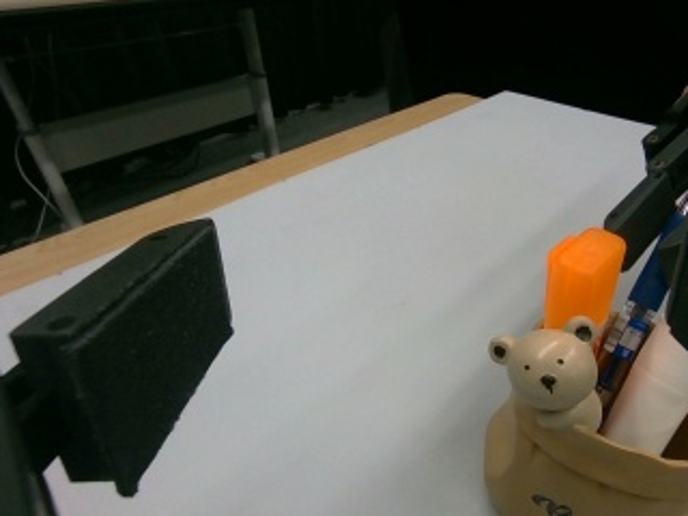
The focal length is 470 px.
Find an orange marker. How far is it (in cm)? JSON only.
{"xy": [588, 254], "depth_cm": 16.6}
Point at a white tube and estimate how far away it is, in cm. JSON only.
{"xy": [669, 379], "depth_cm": 16.4}
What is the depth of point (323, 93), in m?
2.513
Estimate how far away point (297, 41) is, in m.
2.280
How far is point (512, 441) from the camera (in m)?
0.177
